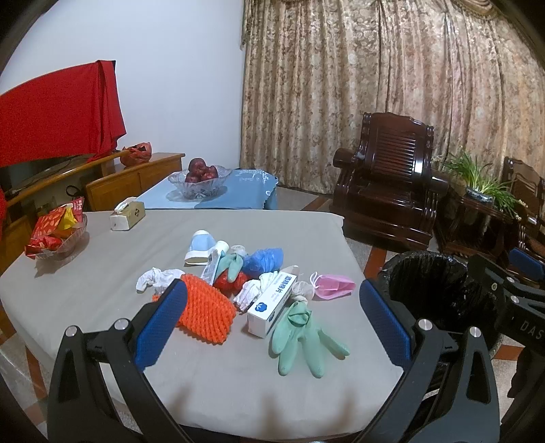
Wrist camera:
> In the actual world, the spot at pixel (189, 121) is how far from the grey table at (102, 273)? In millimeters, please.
1929
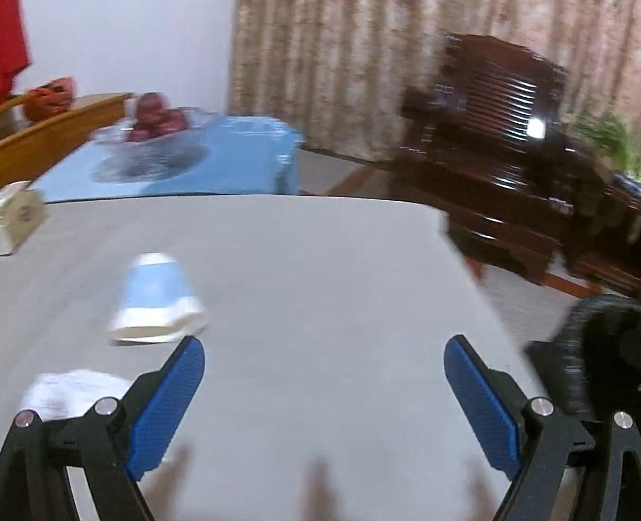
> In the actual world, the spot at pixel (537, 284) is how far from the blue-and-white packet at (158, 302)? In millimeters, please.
1426
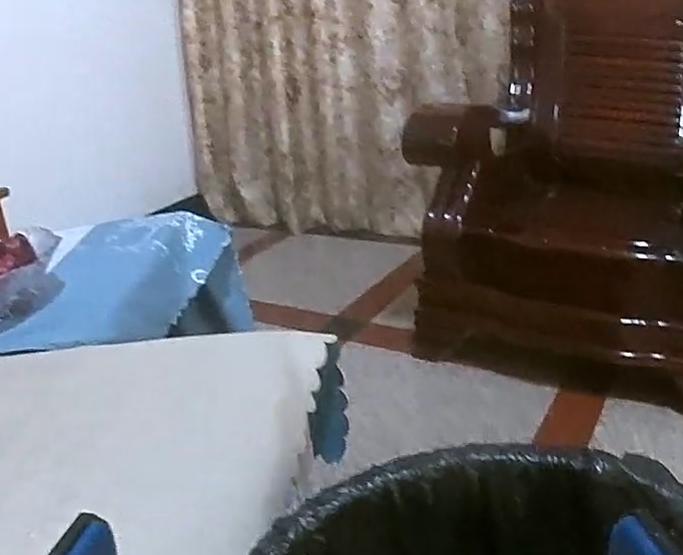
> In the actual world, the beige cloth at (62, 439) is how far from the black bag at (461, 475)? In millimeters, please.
391
